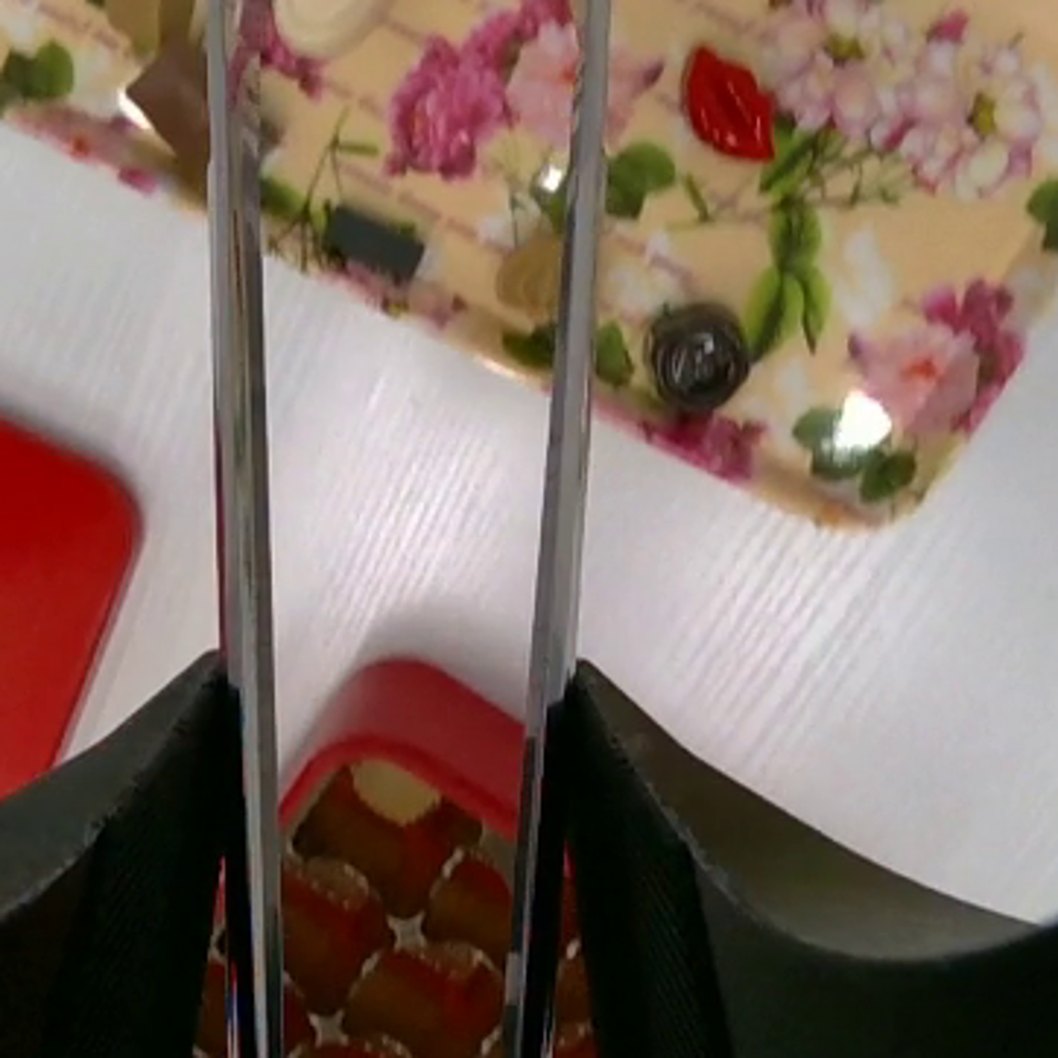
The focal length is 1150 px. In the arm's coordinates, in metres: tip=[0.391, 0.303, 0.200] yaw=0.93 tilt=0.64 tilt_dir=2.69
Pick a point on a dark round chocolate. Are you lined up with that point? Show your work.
Dark round chocolate: at (694, 346)
Spot straight below the gripper: (496, 442)
Error right in the image ≈ 0.051 m
Error up in the image ≈ 0.029 m
Image right, in the arm's axes = (cos(yaw), sin(yaw)) = (cos(0.93), sin(0.93)) = (0.598, 0.802)
Image up, in the arm's axes = (-sin(yaw), cos(yaw)) = (-0.802, 0.598)
Move = error right × image right + error up × image up = 0.051 × (0.598, 0.802) + 0.029 × (-0.802, 0.598) = (0.007, 0.058) m
Goal = tip + move = (0.391, 0.303) + (0.007, 0.058) = (0.398, 0.361) m
Distance to move = √(0.007² + 0.058²) = 0.058 m
Lined up (within 0.02 m)? 0.058 ≥ 0.02, so no
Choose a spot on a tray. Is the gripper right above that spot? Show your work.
Tray: at (980, 24)
Spot straight below the gripper: (496, 442)
Error right in the image ≈ 0.114 m
Error up in the image ≈ 0.108 m
Image right, in the arm's axes = (cos(yaw), sin(yaw)) = (cos(0.93), sin(0.93)) = (0.598, 0.802)
Image up, in the arm's axes = (-sin(yaw), cos(yaw)) = (-0.802, 0.598)
Move = error right × image right + error up × image up = 0.114 × (0.598, 0.802) + 0.108 × (-0.802, 0.598) = (-0.018, 0.156) m
Goal = tip + move = (0.391, 0.303) + (-0.018, 0.156) = (0.373, 0.459) m
Distance to move = √((-0.018)² + 0.156²) = 0.157 m
Lined up (within 0.02 m)? 0.157 ≥ 0.02, so no
